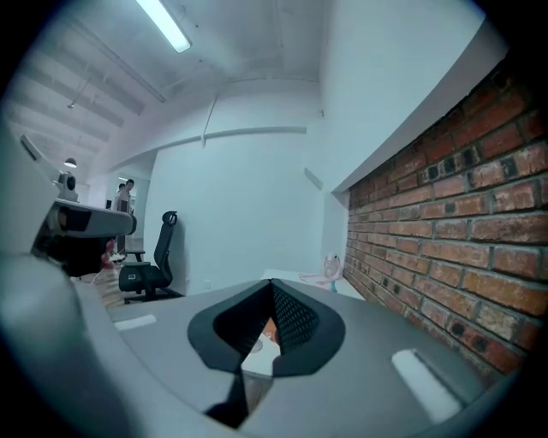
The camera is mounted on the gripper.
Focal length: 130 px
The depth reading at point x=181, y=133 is 1.46 m.
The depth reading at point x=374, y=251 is 0.55 m.
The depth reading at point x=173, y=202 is 1.44 m.
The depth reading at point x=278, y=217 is 1.20 m.
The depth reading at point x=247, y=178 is 1.29 m.
